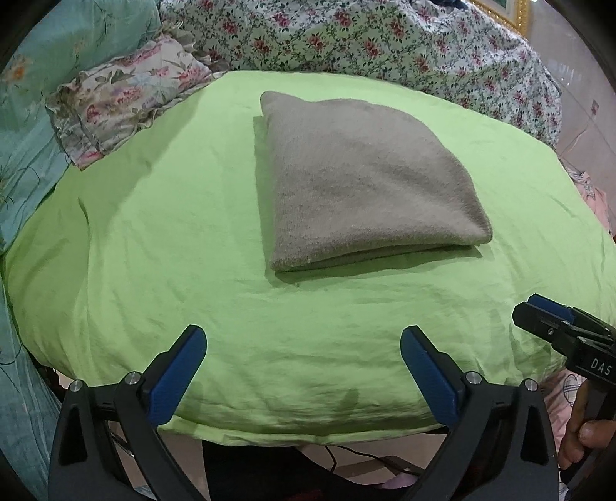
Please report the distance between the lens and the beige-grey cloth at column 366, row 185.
19.6 cm
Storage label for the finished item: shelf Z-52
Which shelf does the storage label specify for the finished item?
Shelf Z-52.
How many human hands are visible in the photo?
One human hand is visible.
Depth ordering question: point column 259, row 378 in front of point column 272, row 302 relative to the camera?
yes
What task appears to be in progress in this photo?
It appears that a piece of fabric is being folded using hand-held grippers.
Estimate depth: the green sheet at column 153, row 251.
19.6 cm
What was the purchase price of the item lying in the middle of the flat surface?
The photo cannot show its price.
